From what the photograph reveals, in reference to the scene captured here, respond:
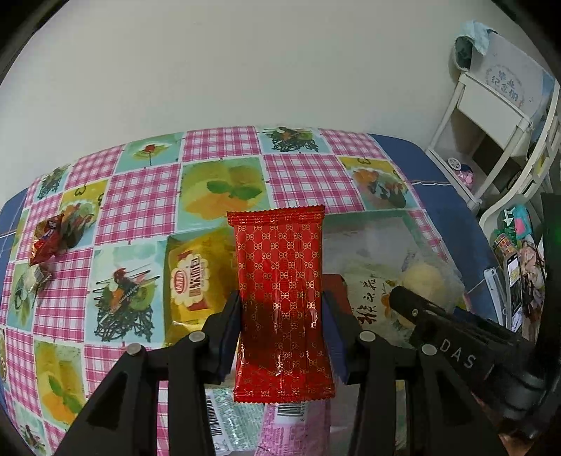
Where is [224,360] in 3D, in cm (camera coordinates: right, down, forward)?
(-2.1, 4.5, 7.1)

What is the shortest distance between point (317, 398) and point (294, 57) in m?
0.427

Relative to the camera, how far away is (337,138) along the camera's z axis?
0.367m

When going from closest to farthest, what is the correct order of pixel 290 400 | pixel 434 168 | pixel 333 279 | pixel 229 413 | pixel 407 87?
pixel 290 400 → pixel 229 413 → pixel 333 279 → pixel 407 87 → pixel 434 168

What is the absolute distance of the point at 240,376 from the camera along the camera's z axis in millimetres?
97

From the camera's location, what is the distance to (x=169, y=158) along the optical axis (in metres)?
0.284

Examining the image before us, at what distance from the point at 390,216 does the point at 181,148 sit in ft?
1.076

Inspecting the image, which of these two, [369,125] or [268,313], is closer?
[268,313]

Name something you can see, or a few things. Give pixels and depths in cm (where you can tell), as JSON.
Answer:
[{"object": "red snack packet", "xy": [280, 280], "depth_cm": 11.2}, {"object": "yellow biscuit packet", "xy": [196, 280], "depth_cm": 14.0}, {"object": "checked pink tablecloth", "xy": [224, 143], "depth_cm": 31.0}, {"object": "small red wrapper", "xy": [47, 238]}]

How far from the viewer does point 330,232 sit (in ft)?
0.808

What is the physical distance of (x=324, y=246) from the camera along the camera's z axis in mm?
238

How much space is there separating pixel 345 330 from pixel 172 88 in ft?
1.281

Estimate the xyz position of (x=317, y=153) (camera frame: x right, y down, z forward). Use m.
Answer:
(0.062, -0.145, 0.331)

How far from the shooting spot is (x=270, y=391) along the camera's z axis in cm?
9.2

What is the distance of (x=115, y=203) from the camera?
23.4 cm

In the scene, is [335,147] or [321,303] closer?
[321,303]

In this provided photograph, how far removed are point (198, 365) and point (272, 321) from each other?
50 mm

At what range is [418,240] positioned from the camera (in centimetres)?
23.8
